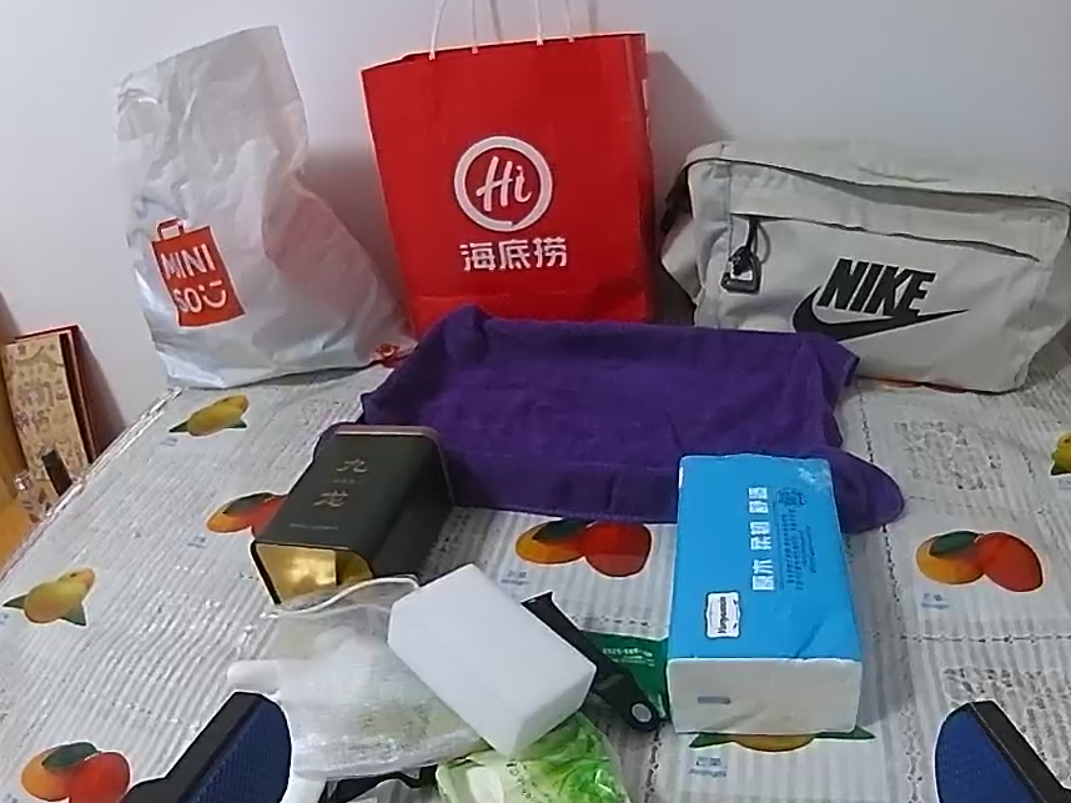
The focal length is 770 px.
For my lab report, what is the width of the white sponge block located at (509,678)?
About 53mm.
For this image, determine the depth of the white sponge block located at (509,678).
Depth: 312mm.
